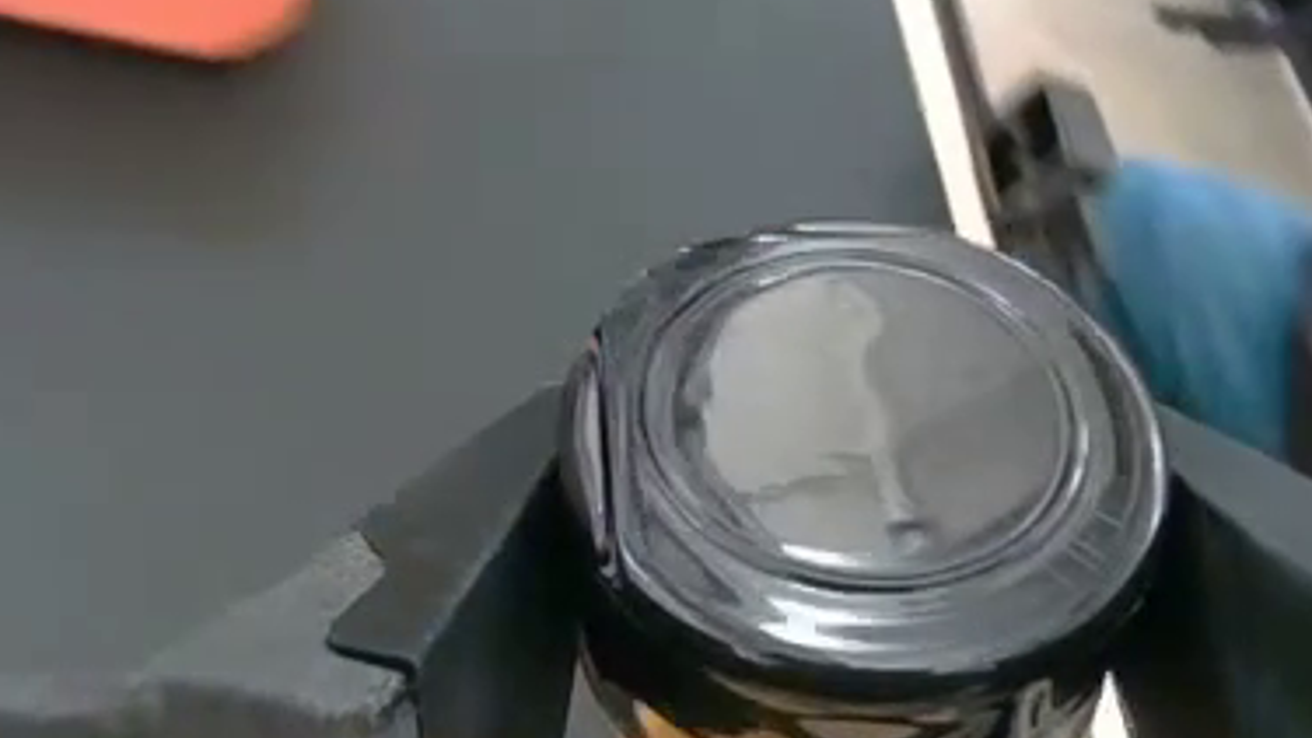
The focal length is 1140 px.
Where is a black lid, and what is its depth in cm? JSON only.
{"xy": [862, 431], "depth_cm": 8.4}
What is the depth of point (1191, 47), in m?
2.197
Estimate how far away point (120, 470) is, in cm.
28.4
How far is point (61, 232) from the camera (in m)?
0.310
